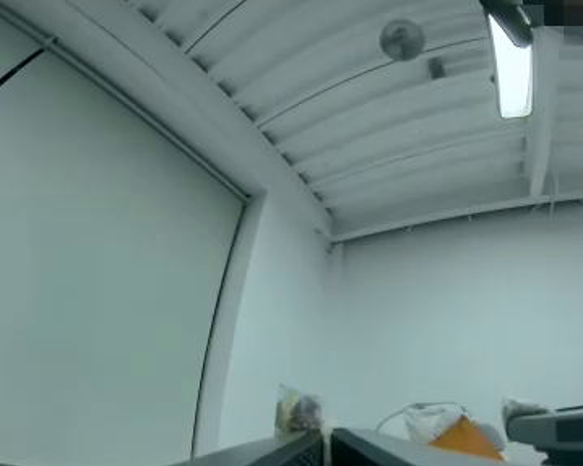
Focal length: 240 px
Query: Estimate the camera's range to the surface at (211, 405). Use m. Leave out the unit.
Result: 1.13
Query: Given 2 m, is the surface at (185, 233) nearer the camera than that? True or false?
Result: True.
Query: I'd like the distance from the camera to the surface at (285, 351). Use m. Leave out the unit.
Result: 1.60
